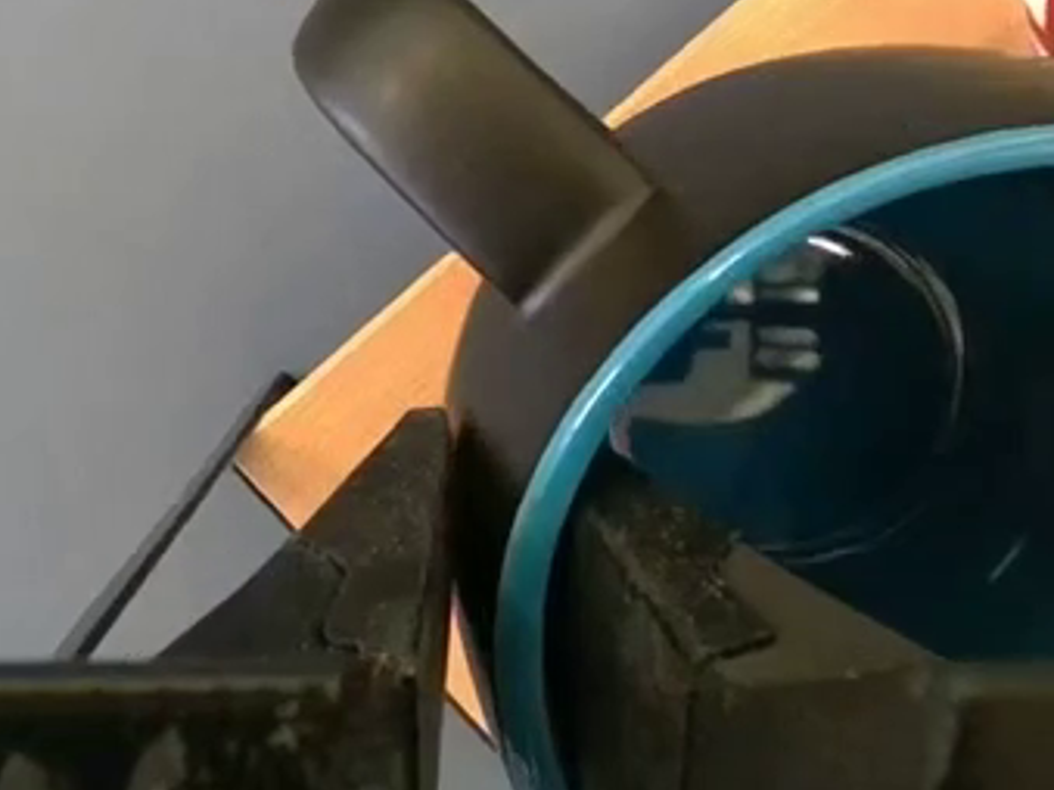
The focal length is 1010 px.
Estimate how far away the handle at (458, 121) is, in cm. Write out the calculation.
Physical size ≈ 1.6 cm
Endpoints: (394, 186), (524, 56)
Size in the image = √((524 − 394)² + (186 − 56)²) = 184 px
Distance = focal length × physical size ÷ size in the image = 1010 × 1.6 ÷ 184 = 8.8 cm
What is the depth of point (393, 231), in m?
0.235
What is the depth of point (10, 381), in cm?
24.4
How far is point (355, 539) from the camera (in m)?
0.074
